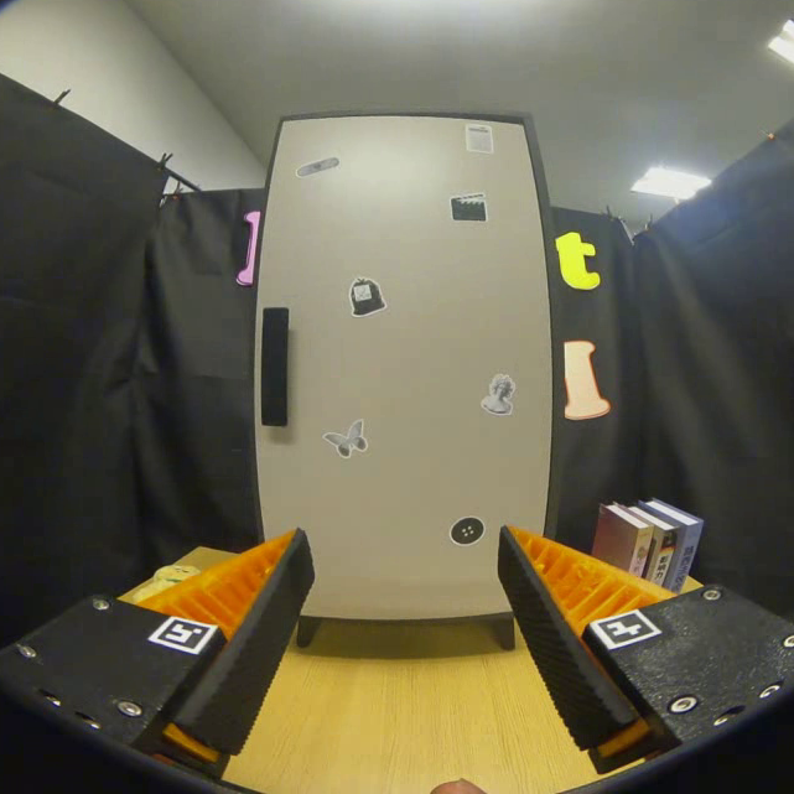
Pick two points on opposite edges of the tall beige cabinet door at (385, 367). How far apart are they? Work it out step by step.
Actual size ≈ 34.9 cm
Endpoints: (255, 367), (554, 367)
Size in pixels = 554 − 255 = 299 px
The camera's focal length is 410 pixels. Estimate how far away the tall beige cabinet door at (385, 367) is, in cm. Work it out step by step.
Distance from the camera = focal length × actual size / size in pixels = 410 × 34.9 / 299 = 47.9 cm
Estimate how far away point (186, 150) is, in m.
1.52
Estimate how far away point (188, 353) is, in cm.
100.9
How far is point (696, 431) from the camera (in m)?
1.00
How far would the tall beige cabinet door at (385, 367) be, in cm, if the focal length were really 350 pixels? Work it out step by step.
Distance from the camera = focal length × actual size / size in pixels = 350 × 34.9 / 299 = 40.9 cm
